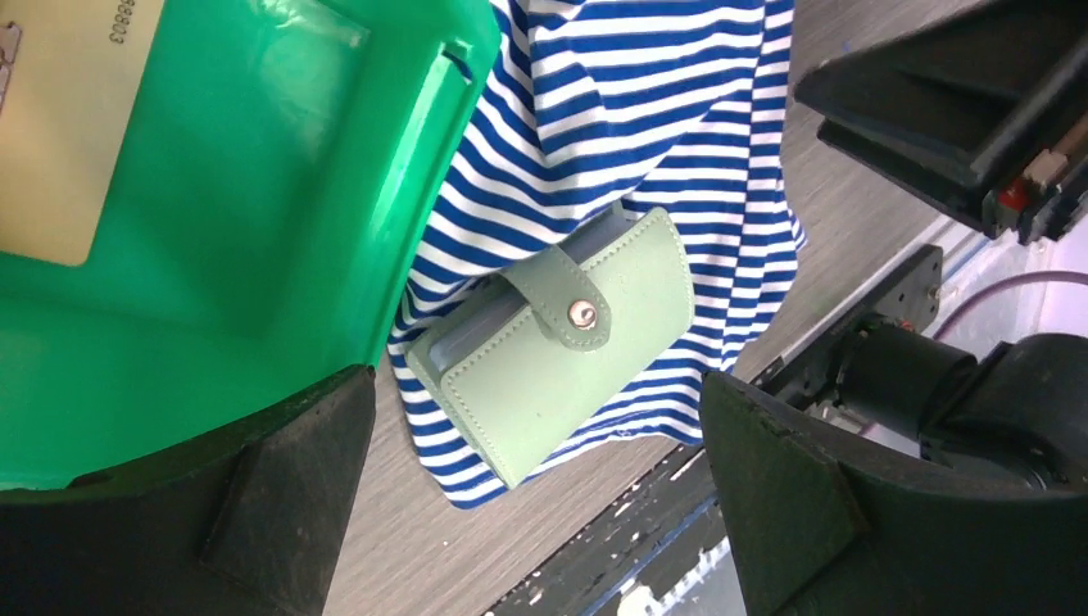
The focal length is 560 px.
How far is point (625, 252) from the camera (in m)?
0.201
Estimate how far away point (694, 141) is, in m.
0.217
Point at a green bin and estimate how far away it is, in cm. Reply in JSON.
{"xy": [307, 96], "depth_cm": 15.6}
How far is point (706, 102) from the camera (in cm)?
20.3
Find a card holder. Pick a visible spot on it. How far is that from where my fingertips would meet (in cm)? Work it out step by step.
Where the fingertips would meet: pixel (534, 378), depth ≈ 14.9 cm
Card holder: pixel (598, 313), depth ≈ 18.9 cm
Ahead = object depth − fingertip depth = 18.9 − 14.9 = 4.0 cm
Right of the fingertips ≈ 2.1 cm
Down from the fingertips ≈ -1.7 cm
Total distance = √(ahead² + right² + down²) = √(4.0² + 2.1² + (-1.7)²) = 4.8 cm
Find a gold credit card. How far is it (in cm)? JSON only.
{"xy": [77, 41], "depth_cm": 12.5}
